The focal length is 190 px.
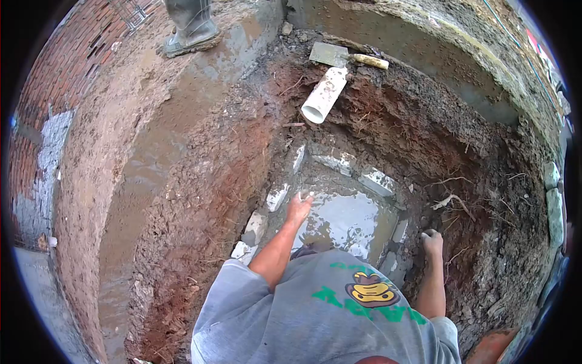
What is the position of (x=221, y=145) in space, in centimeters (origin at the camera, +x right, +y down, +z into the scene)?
(-23.8, -11.9, 57.6)

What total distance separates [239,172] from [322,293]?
565mm

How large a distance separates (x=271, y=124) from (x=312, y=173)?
50.8cm

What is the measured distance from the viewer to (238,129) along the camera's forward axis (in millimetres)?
603

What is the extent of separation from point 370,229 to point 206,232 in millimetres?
958

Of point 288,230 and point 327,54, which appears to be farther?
point 327,54

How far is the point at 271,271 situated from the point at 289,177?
73.9cm

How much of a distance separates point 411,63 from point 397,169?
2.137 feet

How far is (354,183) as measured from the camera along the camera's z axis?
3.766 feet

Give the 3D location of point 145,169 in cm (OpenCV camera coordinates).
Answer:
(-40.2, -3.2, 39.2)

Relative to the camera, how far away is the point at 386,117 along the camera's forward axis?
710 millimetres

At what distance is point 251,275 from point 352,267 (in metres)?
0.226

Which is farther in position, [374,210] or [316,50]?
[374,210]

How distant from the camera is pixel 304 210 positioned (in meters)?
0.525

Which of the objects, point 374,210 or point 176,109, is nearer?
point 176,109

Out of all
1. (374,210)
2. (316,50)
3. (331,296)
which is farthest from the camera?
(374,210)

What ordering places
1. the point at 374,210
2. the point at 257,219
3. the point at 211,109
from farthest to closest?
the point at 374,210
the point at 257,219
the point at 211,109

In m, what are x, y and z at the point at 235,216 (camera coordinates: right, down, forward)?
(-0.280, 0.168, 0.867)

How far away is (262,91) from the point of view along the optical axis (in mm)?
633

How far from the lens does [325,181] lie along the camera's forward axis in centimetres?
118.6

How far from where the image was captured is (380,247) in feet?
3.431

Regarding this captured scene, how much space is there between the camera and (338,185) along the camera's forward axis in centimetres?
117.3

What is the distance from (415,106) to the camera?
537 mm
